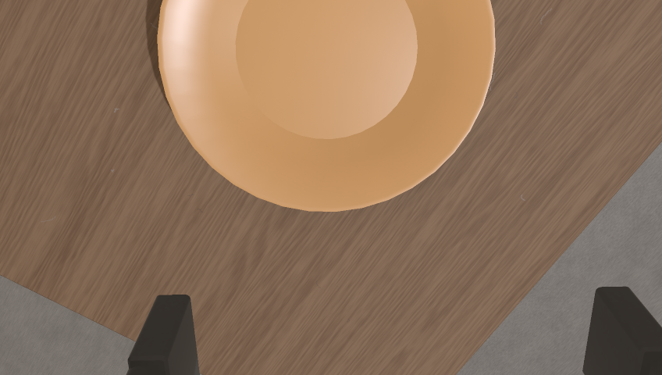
[request] You're looking through the wrist camera. How would you move to aim straight at the point at (294, 348)? Report lengths in mm.
[reply] 36 mm to the left and 205 mm down, roughly.
[request] Moving forward 400 mm along where it's aimed, does the hand stay short of the plate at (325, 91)?
[reply] Nope
[request] Quick one: lateral offset from the jaws to the plate? Report lengths in mm.
[reply] Probably 13 mm to the left.
[request] What is the Euclidean distance from the gripper fingertips to the point at (369, 108)? Report lengths in mm.
[reply] My estimate: 271 mm.
[request] In the direction the gripper is pointing, how far off is the point at (294, 348)? Report lengths in mm.
[reply] 270 mm forward.
